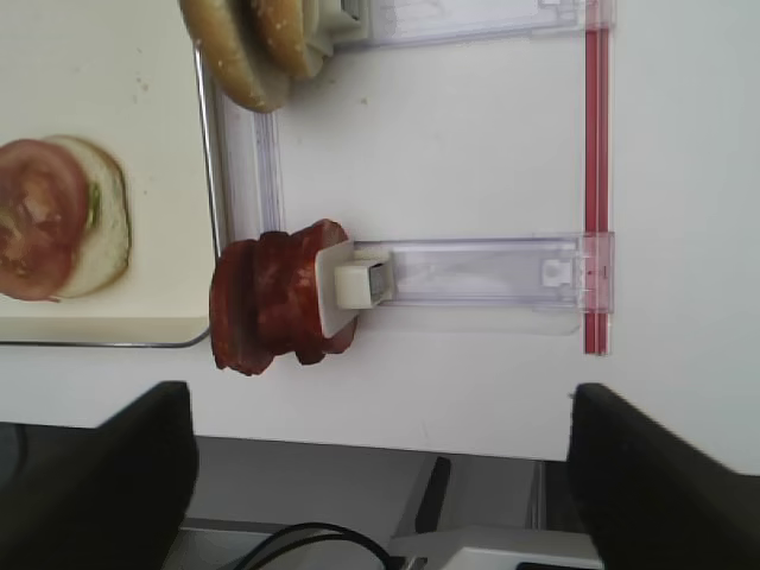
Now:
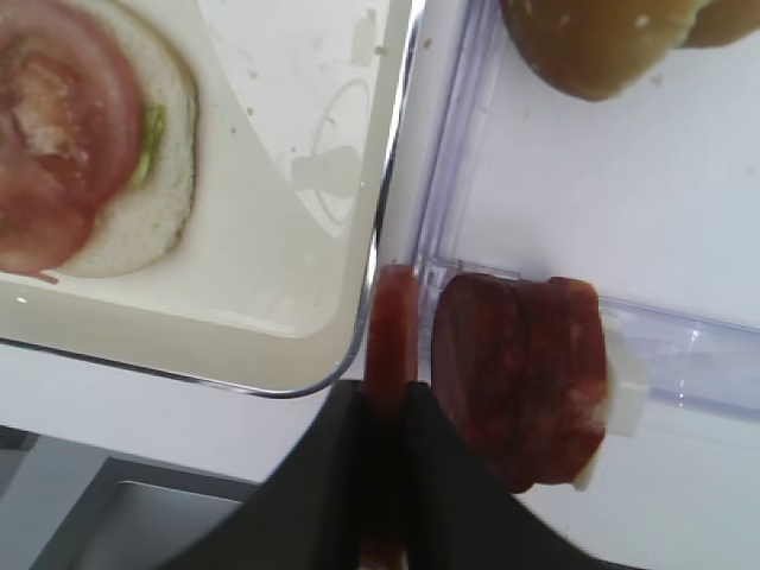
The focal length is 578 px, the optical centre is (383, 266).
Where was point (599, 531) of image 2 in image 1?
[447, 427]
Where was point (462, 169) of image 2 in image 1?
[273, 181]
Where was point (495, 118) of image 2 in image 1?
[282, 146]
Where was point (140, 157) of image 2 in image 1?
[88, 212]
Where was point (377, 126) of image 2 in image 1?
[219, 168]
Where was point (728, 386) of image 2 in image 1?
[485, 286]
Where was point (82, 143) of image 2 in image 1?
[57, 210]
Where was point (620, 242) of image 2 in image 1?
[378, 203]
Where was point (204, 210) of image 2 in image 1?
[138, 244]
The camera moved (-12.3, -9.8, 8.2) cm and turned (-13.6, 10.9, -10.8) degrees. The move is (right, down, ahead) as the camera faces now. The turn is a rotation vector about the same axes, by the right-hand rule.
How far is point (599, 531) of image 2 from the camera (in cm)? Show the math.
In image 1: (447, 427)
Lens distortion: small
With the camera's turn undone = (447, 427) rotated by (13.6, -10.9, 10.8) degrees = (319, 285)
Disparity in x = 319 − 599 = -280 px
Pixels from centre = 319 − 383 = -64 px
Depth = (focal length × move right − pixels from centre × move ahead) / disparity = (578 × (-12.3) − (-64) × 8.2) / (-280) = (-7109.4 − (-524.8)) / (-280) = -6584.6 / (-280) = 23.5 cm
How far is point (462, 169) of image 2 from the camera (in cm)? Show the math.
In image 1: (273, 181)
Lens distortion: small
With the camera's turn undone = (273, 181) rotated by (13.6, -10.9, 10.8) degrees = (175, -10)
Disparity in x = 175 − 462 = -287 px
Pixels from centre = 175 − 383 = -208 px
Depth = (focal length × move right − pixels from centre × move ahead) / disparity = (578 × (-12.3) − (-208) × 8.2) / (-287) = (-7109.4 − (-1705.6)) / (-287) = -5403.8 / (-287) = 18.8 cm
